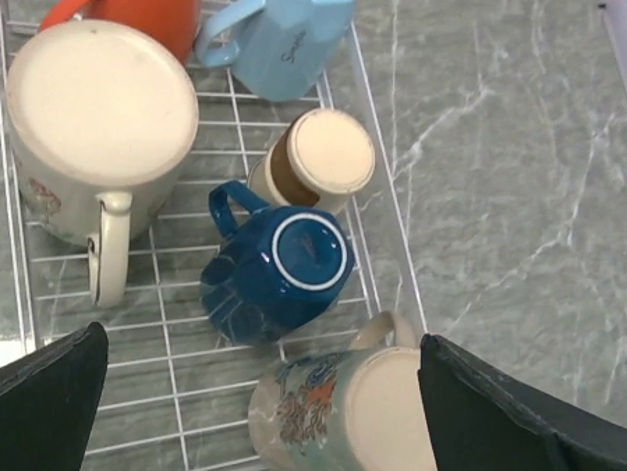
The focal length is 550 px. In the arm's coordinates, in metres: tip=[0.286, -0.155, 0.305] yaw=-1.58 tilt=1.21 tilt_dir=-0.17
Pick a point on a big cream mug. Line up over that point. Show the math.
Big cream mug: pixel (98, 114)
Where the gripper would land: (132, 404)
Error right in the image ~ -0.049 m
Error up in the image ~ 0.142 m
Image right, in the arm's axes = (cos(yaw), sin(yaw)) = (cos(-1.58), sin(-1.58)) = (-0.009, -1.000)
Image up, in the arm's axes = (-sin(yaw), cos(yaw)) = (1.000, -0.009)
Move = error right * image right + error up * image up = -0.049 * (-0.009, -1.000) + 0.142 * (1.000, -0.009) = (0.142, 0.048) m
Goal = tip + move = (0.286, -0.155) + (0.142, 0.048) = (0.428, -0.107) m
Length of the move = sqrt(0.142**2 + 0.048**2) = 0.150 m
Lined up before moving (within 0.02 m)? 0.150 >= 0.02, so no
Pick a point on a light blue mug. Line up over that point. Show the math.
Light blue mug: pixel (293, 17)
Where the gripper would land: (132, 404)
Error right in the image ~ 0.071 m
Error up in the image ~ 0.261 m
Image right, in the arm's axes = (cos(yaw), sin(yaw)) = (cos(-1.58), sin(-1.58)) = (-0.009, -1.000)
Image up, in the arm's axes = (-sin(yaw), cos(yaw)) = (1.000, -0.009)
Move = error right * image right + error up * image up = 0.071 * (-0.009, -1.000) + 0.261 * (1.000, -0.009) = (0.260, -0.073) m
Goal = tip + move = (0.286, -0.155) + (0.260, -0.073) = (0.546, -0.228) m
Length of the move = sqrt(0.260**2 + (-0.073)**2) = 0.270 m
Lined up before moving (within 0.02 m)? 0.270 >= 0.02, so no
